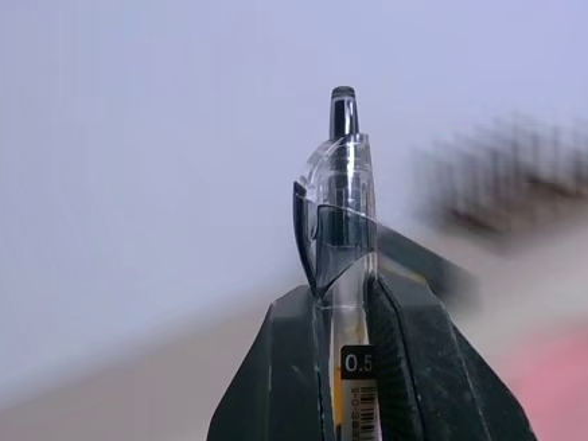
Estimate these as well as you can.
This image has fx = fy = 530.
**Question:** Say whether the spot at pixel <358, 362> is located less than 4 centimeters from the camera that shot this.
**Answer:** No

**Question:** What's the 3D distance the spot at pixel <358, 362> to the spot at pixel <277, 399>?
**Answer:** Around 28 millimeters

